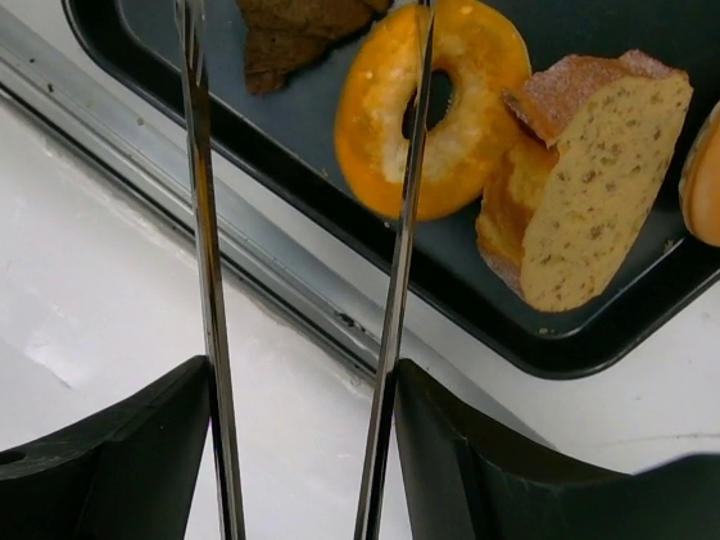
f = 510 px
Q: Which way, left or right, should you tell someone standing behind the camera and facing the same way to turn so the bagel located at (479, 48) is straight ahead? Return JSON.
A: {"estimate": "right"}
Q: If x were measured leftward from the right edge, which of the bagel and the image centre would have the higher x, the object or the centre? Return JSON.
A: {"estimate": "the centre"}
